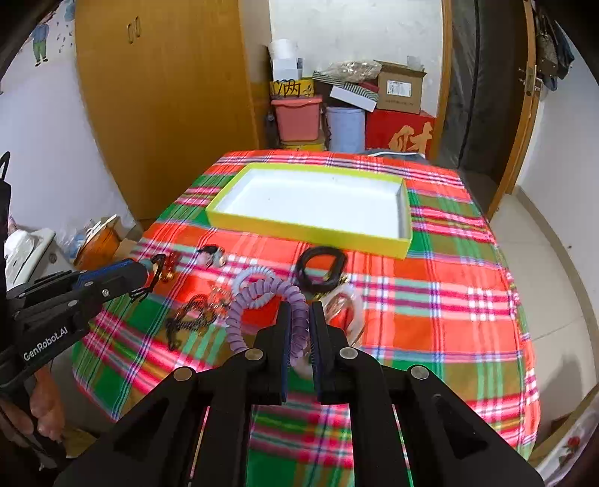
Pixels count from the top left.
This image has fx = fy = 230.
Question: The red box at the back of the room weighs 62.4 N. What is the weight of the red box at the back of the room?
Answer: 62.4 N

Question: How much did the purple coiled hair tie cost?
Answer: Can't tell from the photo.

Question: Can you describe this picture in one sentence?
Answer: A black gripper reaches toward a table draped in checked fabric, with hair ties, small trinkets and a shallow tray on it, in a room with a tall cupboard and stacked boxes.

Question: Checking: how far is the red-green plaid cloth at <449, 300> from the wooden wardrobe at <161, 94>? Measure in cm.
Answer: 100.0 centimeters

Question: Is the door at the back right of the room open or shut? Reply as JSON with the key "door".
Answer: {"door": "open"}

Question: Along the viewing direction, how far away is the wooden wardrobe at <161, 94>? Measure in cm.
Answer: 58.9 centimeters

Question: How far is the red-green plaid cloth at <449, 300> from where the picture was taken? Measure in cm.
Answer: 22.1 centimeters

